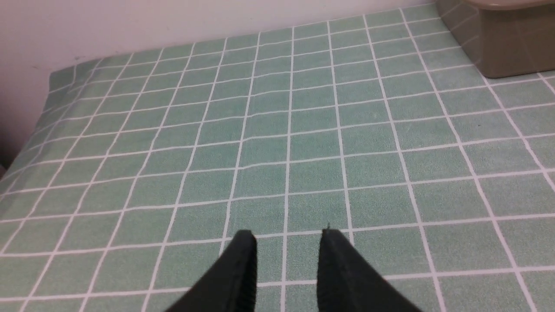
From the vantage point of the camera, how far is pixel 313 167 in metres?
0.337

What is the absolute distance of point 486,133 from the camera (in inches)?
12.96

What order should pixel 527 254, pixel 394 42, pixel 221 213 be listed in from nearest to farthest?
1. pixel 527 254
2. pixel 221 213
3. pixel 394 42

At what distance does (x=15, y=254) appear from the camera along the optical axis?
0.327 metres

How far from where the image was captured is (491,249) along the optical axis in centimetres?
25.2

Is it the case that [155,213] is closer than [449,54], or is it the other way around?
[155,213]

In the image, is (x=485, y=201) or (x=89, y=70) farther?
(x=89, y=70)

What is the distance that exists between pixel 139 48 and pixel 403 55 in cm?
38.2

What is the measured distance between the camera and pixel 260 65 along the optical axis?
487mm

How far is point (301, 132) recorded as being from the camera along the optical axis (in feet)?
1.233

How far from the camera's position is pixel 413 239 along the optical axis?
0.879 ft

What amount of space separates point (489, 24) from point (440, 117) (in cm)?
8.7

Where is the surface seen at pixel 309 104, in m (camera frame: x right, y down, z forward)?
(0.031, -0.059, 0.407)

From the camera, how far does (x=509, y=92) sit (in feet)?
1.184

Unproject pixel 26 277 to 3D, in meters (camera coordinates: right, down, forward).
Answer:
(-0.197, 0.091, 0.306)

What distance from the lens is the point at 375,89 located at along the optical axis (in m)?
0.405

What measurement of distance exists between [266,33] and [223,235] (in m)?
0.346

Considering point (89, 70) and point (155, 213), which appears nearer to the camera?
point (155, 213)

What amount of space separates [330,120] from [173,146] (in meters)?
0.159

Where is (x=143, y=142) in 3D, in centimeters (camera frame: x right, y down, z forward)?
(-14.2, -2.0, 41.1)

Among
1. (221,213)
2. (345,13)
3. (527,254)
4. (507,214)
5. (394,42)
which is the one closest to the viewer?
(527,254)

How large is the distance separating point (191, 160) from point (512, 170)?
10.68 inches

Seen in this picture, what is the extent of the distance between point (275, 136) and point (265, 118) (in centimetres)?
3.5
